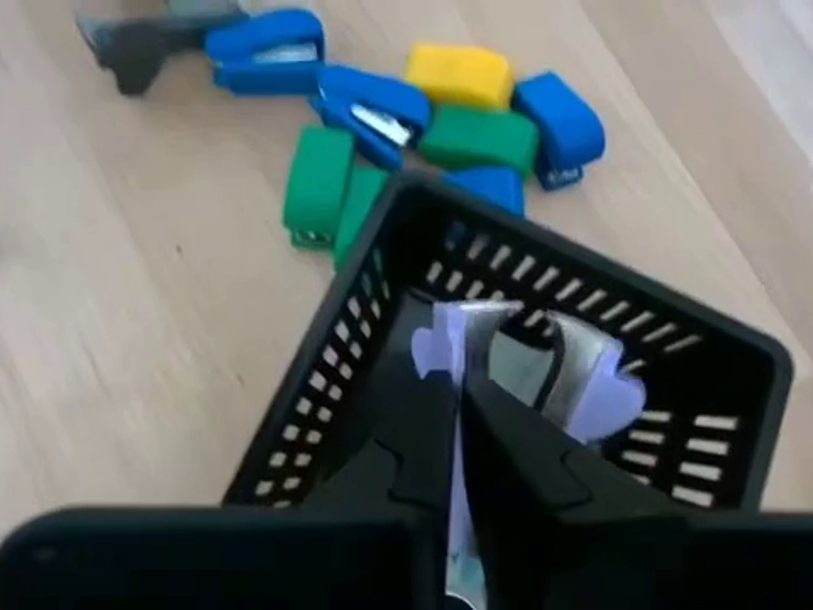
For a grab at the centre of this view, which way should the robot correct to get the blue stapler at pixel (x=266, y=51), right or left?
left
Which side of the image has the blue stapler in it, left or right?
left
